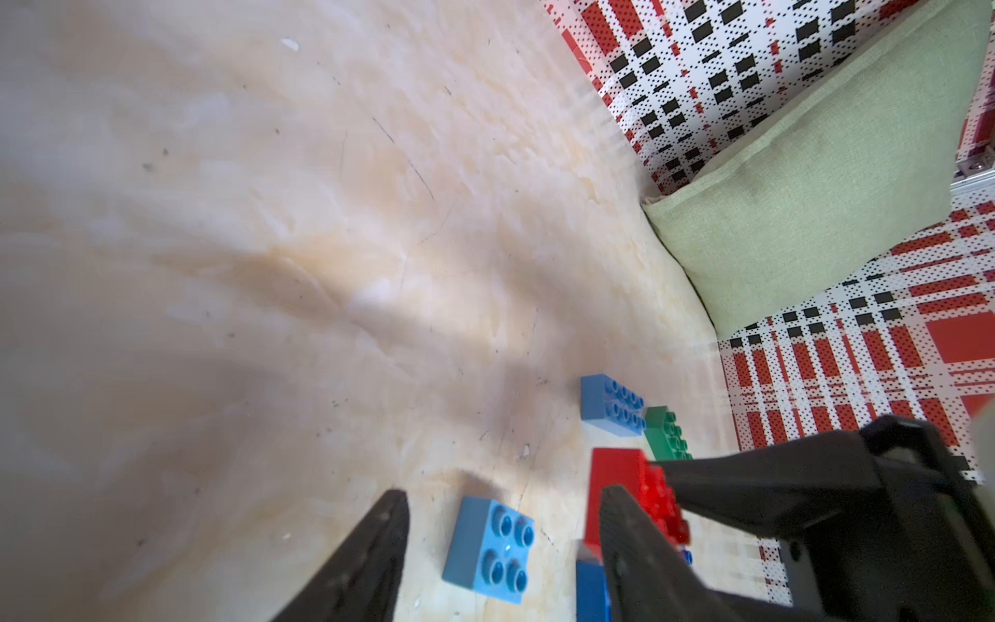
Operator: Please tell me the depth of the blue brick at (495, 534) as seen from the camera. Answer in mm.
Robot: 152
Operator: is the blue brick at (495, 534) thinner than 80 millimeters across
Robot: yes
